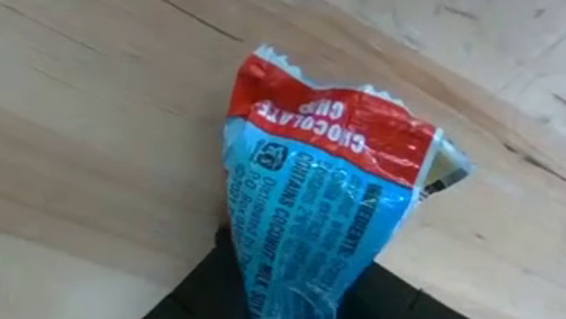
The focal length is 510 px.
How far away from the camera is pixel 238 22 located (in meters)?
0.09

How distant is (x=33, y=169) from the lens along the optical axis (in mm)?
98

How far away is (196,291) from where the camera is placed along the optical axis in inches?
2.90

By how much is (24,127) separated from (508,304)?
0.381ft

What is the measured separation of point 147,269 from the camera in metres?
0.11

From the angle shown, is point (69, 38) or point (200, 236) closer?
point (69, 38)

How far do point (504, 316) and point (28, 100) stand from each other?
0.12 meters

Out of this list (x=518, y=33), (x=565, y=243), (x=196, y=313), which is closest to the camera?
(x=196, y=313)

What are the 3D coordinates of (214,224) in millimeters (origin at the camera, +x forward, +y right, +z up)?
(108, -15, -14)

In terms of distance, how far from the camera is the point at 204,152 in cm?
9.9

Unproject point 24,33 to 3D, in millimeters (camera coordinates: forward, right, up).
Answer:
(84, -44, 22)

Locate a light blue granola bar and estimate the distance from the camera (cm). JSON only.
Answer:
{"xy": [315, 196], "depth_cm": 7.4}

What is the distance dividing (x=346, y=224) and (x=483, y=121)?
0.04m

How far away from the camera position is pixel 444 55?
92 millimetres

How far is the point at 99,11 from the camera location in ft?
0.27

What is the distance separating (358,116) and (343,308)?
0.102ft

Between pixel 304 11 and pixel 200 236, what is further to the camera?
pixel 200 236

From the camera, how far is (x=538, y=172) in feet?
0.35
